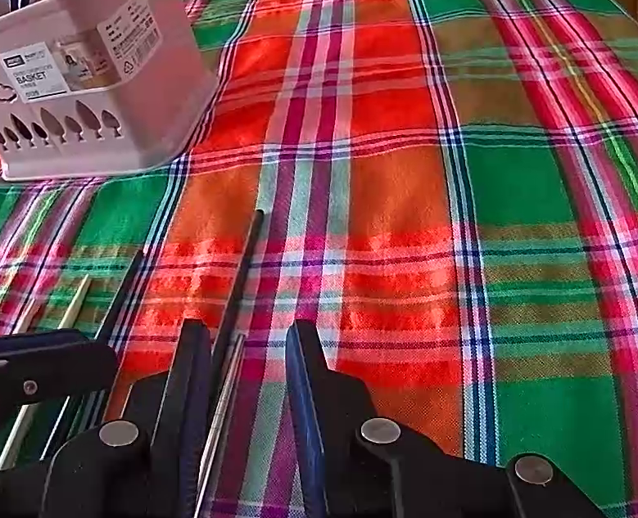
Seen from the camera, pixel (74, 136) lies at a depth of 258 mm.
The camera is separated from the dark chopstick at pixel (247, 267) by 203 mm.
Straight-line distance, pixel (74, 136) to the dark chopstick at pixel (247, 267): 143 mm.
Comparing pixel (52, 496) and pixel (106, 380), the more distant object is pixel (106, 380).
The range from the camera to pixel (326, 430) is 85 mm.
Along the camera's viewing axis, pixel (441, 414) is 150 mm out.
